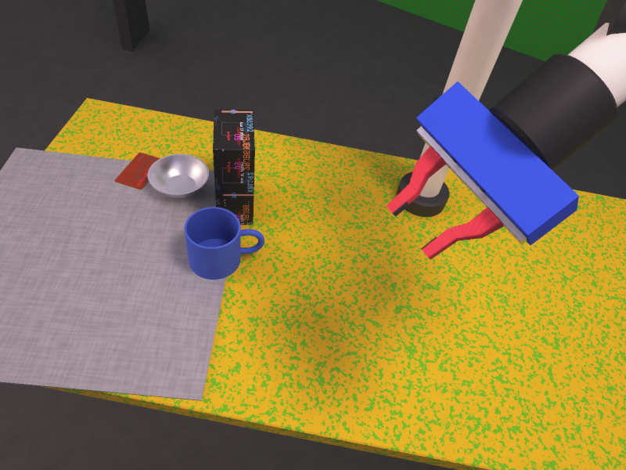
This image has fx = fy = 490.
| the box at pixel 235,162 vs the bowl at pixel 178,175 closest | the box |
| the mug at pixel 217,233 distance from viewpoint | 80.0 cm |
| camera range to the card at pixel 137,171 | 89.2 cm |
| depth at pixel 253,151 | 71.8 cm |
| the box at pixel 235,162 to the mug at pixel 217,233 dist | 13.2 cm |
| camera-to-pixel 534,307 distance | 79.8 cm |
